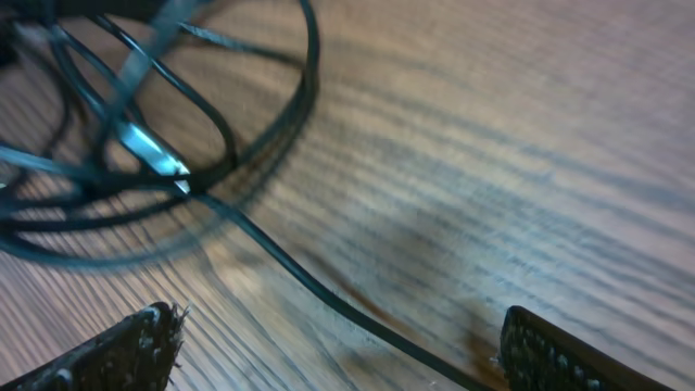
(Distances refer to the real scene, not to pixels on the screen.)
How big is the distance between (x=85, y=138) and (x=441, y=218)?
0.607 feet

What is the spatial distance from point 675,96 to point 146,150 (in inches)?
8.93

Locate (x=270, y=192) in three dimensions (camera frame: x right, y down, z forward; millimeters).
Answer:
(-32, 0, 155)

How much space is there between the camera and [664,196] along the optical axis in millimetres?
123

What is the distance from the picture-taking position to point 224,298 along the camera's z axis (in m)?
0.147

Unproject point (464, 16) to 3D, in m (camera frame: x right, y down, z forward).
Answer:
(0.053, -0.079, 0.156)

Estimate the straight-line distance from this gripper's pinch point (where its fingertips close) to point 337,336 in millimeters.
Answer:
44

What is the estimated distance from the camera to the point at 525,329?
0.275 feet

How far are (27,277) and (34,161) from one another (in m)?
0.062

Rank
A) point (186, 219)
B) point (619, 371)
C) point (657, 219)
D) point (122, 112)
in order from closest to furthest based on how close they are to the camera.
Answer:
point (619, 371), point (657, 219), point (186, 219), point (122, 112)

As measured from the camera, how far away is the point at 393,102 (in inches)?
6.02

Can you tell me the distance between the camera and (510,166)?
0.136 meters

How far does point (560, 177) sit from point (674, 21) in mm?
78

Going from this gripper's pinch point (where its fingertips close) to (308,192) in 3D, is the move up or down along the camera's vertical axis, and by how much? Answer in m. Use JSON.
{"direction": "up", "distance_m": 0.035}

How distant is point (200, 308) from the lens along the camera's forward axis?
14.8 centimetres

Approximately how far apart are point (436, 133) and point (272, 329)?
0.104 m

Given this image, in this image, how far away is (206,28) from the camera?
0.185 m

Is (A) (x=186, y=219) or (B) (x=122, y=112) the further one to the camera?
(B) (x=122, y=112)

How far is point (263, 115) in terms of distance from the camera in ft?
0.541

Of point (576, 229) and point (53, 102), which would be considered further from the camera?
point (53, 102)

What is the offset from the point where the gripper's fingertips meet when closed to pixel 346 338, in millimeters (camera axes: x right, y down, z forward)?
(1, 20, 39)

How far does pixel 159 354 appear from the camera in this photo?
0.084m

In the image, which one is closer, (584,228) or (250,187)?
(584,228)

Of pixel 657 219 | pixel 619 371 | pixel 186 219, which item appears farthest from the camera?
pixel 186 219

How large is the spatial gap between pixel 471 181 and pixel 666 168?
0.219ft

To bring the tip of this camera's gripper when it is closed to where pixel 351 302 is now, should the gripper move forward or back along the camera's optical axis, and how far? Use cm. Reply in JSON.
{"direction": "forward", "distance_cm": 4.2}

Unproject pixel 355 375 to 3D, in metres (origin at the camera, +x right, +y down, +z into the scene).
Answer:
(0.004, 0.067, 0.130)
